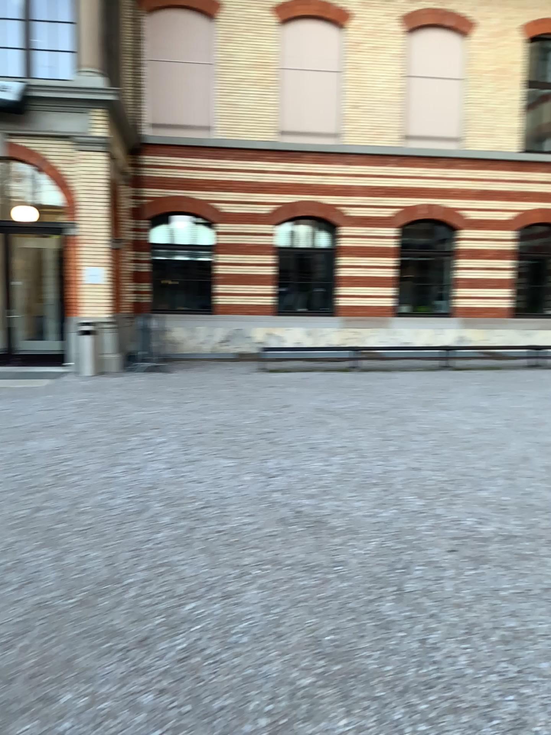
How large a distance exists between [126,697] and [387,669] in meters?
1.07

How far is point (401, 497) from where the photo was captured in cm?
465

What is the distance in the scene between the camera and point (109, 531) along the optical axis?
13.0 ft

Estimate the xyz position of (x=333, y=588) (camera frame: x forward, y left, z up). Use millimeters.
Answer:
(3234, -312, -1222)

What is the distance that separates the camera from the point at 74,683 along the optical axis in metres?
2.44

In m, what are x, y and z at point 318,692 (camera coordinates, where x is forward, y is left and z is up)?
(2.40, -0.17, -1.32)

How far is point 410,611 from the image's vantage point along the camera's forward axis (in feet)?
9.86

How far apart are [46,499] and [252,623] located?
2.28 m

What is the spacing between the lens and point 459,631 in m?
2.83

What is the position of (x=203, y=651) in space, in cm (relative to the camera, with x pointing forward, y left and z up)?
(265, 31, -128)

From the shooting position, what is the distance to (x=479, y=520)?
4.20 metres

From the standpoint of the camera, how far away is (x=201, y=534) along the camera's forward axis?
12.9ft

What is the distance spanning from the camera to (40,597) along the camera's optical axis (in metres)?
3.13

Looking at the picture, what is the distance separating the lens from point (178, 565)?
11.4ft

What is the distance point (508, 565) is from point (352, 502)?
4.20 feet
